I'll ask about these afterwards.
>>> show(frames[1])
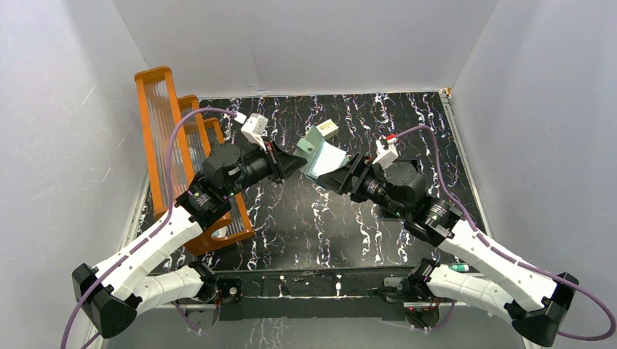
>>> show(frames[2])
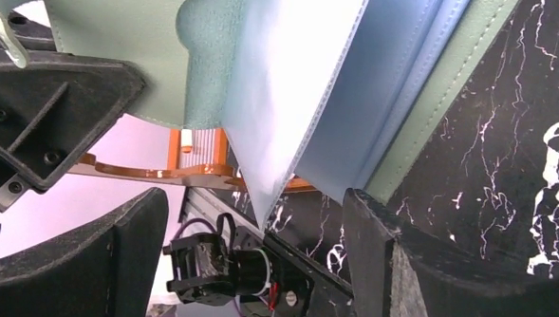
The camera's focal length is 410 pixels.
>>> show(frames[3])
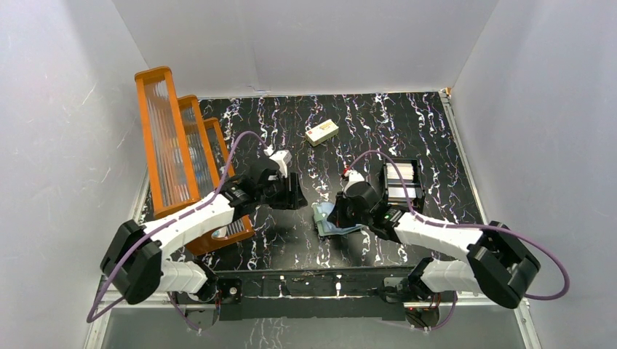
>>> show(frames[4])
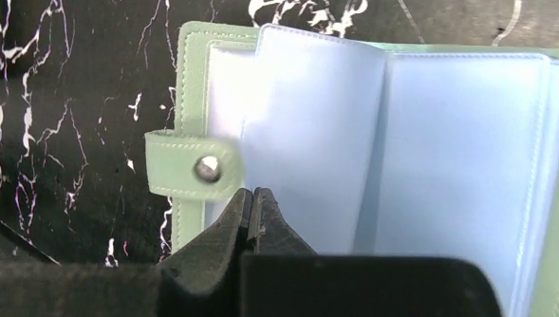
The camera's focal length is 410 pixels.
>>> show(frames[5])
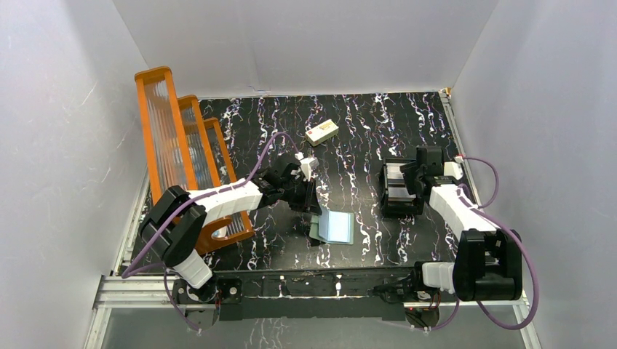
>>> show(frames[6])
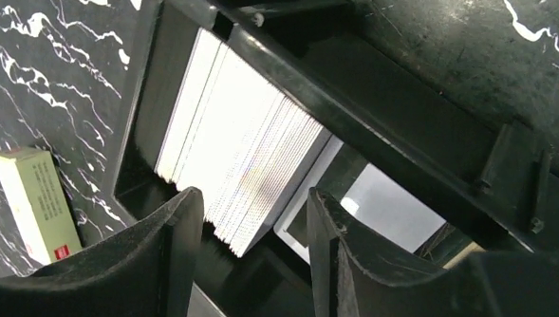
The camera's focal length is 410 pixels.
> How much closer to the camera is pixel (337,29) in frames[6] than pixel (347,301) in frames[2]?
30.9 cm
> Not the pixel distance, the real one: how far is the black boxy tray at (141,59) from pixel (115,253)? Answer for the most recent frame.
8.3 cm
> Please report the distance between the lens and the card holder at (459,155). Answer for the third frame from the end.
15.1 cm
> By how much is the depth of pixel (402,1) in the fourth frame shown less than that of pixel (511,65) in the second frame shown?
19.5 cm
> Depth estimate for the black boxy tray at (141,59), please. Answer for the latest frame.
14.6 cm
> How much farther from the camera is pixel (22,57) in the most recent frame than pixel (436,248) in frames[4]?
18.6 cm
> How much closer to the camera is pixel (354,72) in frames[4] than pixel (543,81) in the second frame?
18.2 cm
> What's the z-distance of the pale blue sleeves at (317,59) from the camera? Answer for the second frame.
11.9 cm
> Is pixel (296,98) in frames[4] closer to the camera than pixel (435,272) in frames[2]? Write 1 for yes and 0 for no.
0
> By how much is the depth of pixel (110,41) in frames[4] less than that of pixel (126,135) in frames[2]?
51.1 cm
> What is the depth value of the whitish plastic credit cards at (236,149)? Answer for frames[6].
16.5 cm
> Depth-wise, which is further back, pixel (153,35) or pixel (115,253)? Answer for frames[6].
Pixel (153,35)
